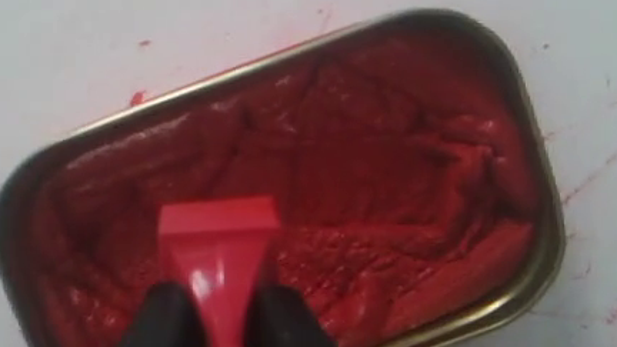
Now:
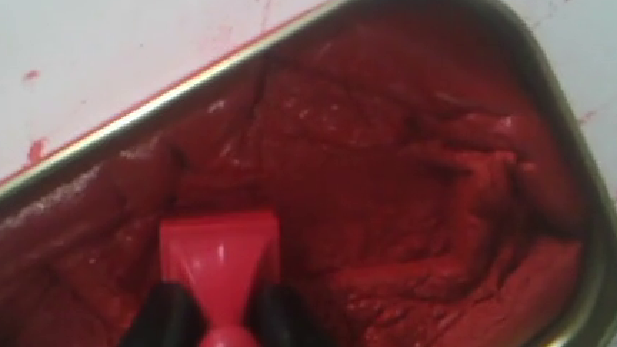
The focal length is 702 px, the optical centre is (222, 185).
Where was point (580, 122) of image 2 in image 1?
[544, 138]
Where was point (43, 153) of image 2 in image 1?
[144, 99]
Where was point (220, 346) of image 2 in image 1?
moved
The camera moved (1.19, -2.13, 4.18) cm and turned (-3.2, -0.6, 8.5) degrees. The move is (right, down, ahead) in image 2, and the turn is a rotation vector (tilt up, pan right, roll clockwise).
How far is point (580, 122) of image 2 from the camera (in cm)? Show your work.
In image 1: (544, 138)
Lens distortion: small
Without the rotation = (544, 138) rotated by (3.2, 0.6, -8.5) degrees = (542, 50)
Disparity in y = 50 - 122 = -72 px
Pixels from centre = 50 - 185 = -135 px
Depth = (focal length * move down - pixels from centre * move ahead) / disparity = (702 * (-2.13) - (-135) * 4.18) / (-72) = (-1495.26 - (-564.3)) / (-72) = -930.96 / (-72) = 12.9 cm
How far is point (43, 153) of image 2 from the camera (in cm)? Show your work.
In image 1: (144, 99)
Lens distortion: small
Without the rotation = (144, 99) rotated by (3.2, 0.6, -8.5) degrees = (136, 71)
Disparity in x = 136 - 43 = 93 px
Pixels from centre = 136 - 222 = -86 px
Depth = (focal length * move right - pixels from centre * move ahead) / disparity = (702 * 1.19 - (-86) * 4.18) / 93 = (835.38 - (-359.48)) / 93 = 1194.86 / 93 = 12.8 cm
